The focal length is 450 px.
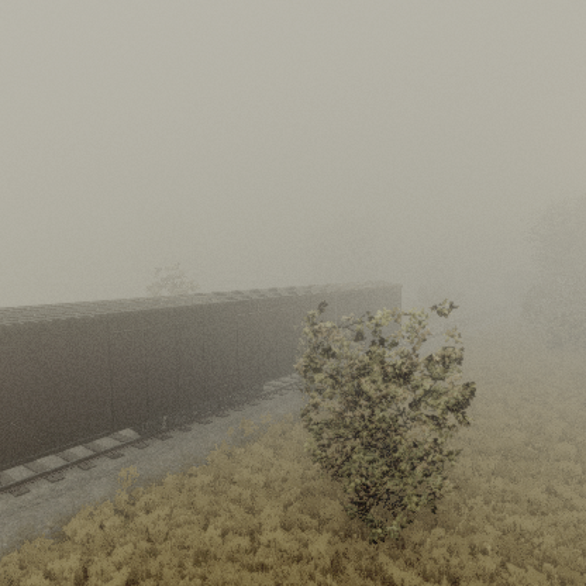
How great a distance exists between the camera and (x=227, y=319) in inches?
679

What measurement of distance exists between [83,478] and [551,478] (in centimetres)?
1405

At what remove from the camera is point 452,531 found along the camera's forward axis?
37.8 feet

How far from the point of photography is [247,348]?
18.3m

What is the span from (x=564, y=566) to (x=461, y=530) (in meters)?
2.12

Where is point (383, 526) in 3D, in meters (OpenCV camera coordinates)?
(1.99, 5.35, 10.31)

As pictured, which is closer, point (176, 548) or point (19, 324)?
point (176, 548)

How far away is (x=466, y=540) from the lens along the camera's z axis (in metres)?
10.5

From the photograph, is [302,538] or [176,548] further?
[302,538]

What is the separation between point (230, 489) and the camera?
41.9 feet

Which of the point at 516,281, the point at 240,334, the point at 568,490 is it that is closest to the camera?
the point at 568,490

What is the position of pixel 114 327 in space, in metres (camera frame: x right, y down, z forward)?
(-5.44, 1.09, 12.98)

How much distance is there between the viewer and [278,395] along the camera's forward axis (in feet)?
70.3

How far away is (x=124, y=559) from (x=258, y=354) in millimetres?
10417

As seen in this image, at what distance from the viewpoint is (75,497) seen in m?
11.4

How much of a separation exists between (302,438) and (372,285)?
1424 cm

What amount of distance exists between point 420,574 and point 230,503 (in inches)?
192

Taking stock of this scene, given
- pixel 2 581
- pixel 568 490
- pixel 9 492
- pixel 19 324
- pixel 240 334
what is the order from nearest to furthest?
1. pixel 2 581
2. pixel 19 324
3. pixel 9 492
4. pixel 568 490
5. pixel 240 334

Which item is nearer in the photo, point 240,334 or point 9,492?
point 9,492

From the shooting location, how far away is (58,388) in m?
11.4
